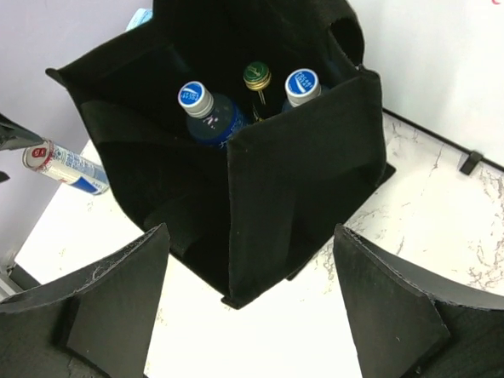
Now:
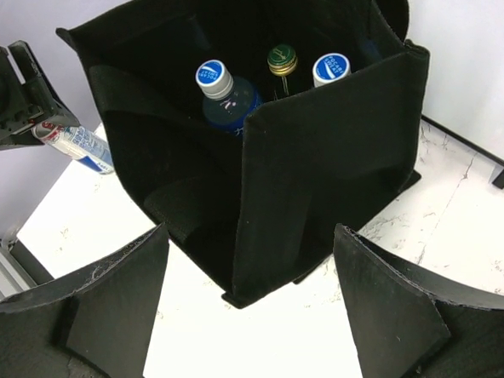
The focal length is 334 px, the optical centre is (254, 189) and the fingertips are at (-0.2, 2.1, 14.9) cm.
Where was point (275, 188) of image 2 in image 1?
[260, 198]
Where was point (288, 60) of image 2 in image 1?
[262, 75]
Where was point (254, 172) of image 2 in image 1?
[240, 188]
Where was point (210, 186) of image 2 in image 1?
[201, 201]
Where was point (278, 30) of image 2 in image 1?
[251, 45]
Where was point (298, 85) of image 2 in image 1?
[274, 97]
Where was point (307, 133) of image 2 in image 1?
[284, 148]
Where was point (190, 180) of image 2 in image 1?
[182, 197]
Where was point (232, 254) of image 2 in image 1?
[227, 262]
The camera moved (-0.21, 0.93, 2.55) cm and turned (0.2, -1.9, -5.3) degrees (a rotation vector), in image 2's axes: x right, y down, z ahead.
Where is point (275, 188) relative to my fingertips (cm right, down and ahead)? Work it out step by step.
Match in image 1: (260, 198)
Lens distortion: small
With the camera's turn undone = (260, 198) rotated by (-0.2, 1.9, 5.3) degrees = (270, 200)
Shift in y = 200 − 188 = 12 px
Pixels from centre = 200 − 189 = 11 px
Depth = (focal length × move down − pixels from centre × move ahead) ÷ shift = (334 × 0.93 − 11 × 2.55) ÷ 12 = (310.62 − 28.05) ÷ 12 = 282.57 ÷ 12 = 23.5 cm
Right of the camera = (x − centre x) × depth ÷ focal length = (275 − 254) × 23.5 ÷ 334 = 1.5 cm
Down from the camera = (y − centre y) × depth ÷ focal length = (188 − 189) × 23.5 ÷ 334 = -0.1 cm
Offset = (right, down, depth) − fingertips = (1.5, -0.1, 23.5) − (-0.2, 2.1, 14.9) = (1.7, -2.2, 8.6) cm
Between the fingers? no
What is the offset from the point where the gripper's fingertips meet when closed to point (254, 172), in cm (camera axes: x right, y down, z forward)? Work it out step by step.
Match in image 1: (240, 188)
Lens distortion: small
With the camera's turn undone = (240, 188) rotated by (-0.2, 1.9, 5.3) degrees = (251, 188)
Shift in y = 188 − 172 = 16 px
Pixels from centre = 188 − 189 = -1 px
Depth = (focal length × move down − pixels from centre × move ahead) ÷ shift = (334 × 0.93 − (-1) × 2.55) ÷ 16 = (310.62 − (-2.55)) ÷ 16 = 313.17 ÷ 16 = 19.6 cm
Right of the camera = (x − centre x) × depth ÷ focal length = (254 − 254) × 19.6 ÷ 334 = 0.0 cm
Down from the camera = (y − centre y) × depth ÷ focal length = (172 − 189) × 19.6 ÷ 334 = -1.0 cm
Offset = (right, down, depth) − fingertips = (0.0, -1.0, 19.6) − (-0.2, 2.1, 14.9) = (0.2, -3.1, 4.7) cm
Between the fingers? no
